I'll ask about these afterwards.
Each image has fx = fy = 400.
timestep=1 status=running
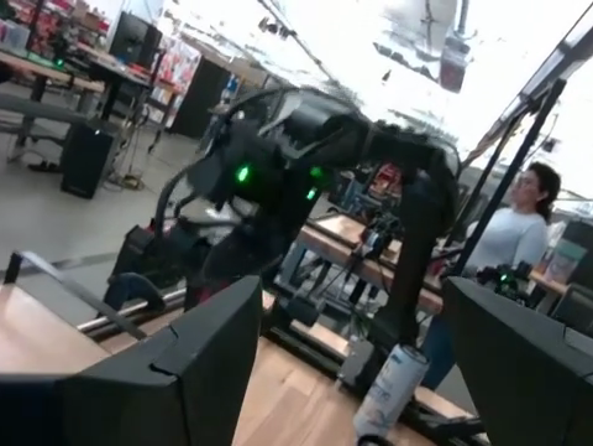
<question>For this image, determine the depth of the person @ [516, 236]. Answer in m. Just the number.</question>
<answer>1.9</answer>
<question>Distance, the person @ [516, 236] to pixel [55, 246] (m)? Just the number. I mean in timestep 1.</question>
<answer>2.6</answer>
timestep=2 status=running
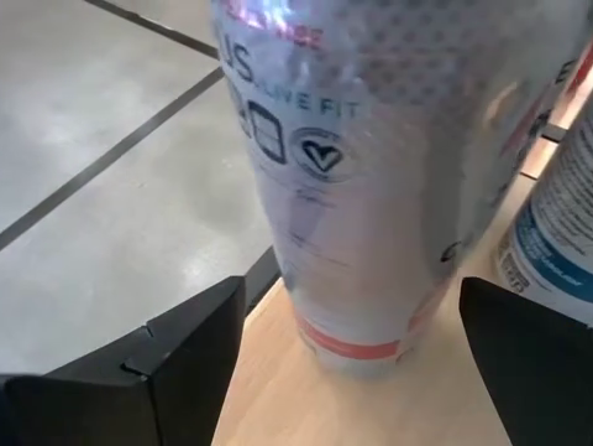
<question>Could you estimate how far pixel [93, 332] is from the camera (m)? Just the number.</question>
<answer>1.3</answer>
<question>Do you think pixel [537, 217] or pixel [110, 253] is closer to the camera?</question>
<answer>pixel [537, 217]</answer>
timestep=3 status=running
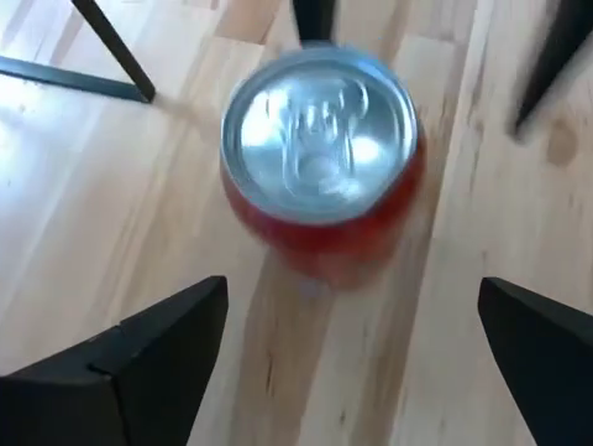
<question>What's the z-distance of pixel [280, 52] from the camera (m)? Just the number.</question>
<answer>0.3</answer>
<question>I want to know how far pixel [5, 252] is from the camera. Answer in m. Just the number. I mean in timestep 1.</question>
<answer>2.2</answer>
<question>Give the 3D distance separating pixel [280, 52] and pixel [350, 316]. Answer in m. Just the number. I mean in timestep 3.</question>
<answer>0.2</answer>
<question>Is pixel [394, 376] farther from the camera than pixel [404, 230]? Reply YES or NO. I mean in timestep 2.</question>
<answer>YES</answer>
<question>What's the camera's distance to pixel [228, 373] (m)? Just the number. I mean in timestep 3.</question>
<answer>0.2</answer>
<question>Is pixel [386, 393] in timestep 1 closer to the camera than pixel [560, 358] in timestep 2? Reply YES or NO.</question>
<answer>NO</answer>
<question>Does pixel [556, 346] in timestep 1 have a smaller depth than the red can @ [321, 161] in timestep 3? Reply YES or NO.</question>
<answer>YES</answer>
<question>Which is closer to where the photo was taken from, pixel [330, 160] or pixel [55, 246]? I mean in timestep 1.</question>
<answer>pixel [330, 160]</answer>
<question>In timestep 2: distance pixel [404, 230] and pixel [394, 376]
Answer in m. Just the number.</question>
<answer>0.1</answer>
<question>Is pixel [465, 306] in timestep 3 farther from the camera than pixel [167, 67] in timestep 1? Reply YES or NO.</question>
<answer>NO</answer>
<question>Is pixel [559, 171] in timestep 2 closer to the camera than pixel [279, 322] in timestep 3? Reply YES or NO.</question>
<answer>YES</answer>
